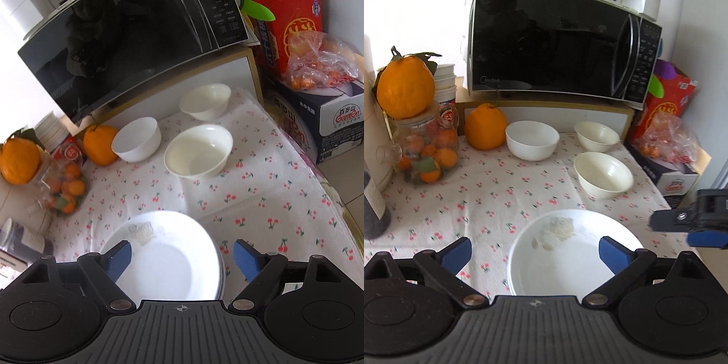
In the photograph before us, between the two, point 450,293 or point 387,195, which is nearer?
point 450,293

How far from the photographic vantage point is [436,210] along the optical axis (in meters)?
0.295

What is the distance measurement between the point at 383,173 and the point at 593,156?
0.405m

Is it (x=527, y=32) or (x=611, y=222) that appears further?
(x=527, y=32)

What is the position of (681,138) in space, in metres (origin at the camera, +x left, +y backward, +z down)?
(-0.472, -0.600, -0.153)

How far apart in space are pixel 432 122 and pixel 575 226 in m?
0.279

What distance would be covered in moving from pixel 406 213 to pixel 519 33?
0.392 m

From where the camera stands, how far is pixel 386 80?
8.00 inches

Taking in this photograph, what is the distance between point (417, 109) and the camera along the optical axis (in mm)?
255

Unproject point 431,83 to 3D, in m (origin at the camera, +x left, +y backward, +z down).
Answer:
(0.171, -0.256, -0.152)

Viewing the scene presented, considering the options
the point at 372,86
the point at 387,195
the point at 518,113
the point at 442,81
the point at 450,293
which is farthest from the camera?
the point at 518,113

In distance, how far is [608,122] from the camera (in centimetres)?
58.9

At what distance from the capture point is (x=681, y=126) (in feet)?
2.143

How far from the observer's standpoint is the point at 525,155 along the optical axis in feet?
1.327

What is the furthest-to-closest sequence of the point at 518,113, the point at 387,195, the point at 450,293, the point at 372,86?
the point at 518,113
the point at 387,195
the point at 372,86
the point at 450,293

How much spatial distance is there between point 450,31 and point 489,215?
0.605 m

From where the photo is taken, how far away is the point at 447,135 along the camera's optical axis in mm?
343

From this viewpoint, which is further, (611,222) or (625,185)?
(625,185)

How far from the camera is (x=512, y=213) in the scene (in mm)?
321

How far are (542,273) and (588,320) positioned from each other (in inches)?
8.21

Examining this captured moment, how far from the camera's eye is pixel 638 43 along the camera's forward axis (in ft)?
1.243

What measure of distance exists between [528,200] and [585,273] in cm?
15.6

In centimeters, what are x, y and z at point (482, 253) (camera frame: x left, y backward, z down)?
(8.5, -25.9, 9.5)
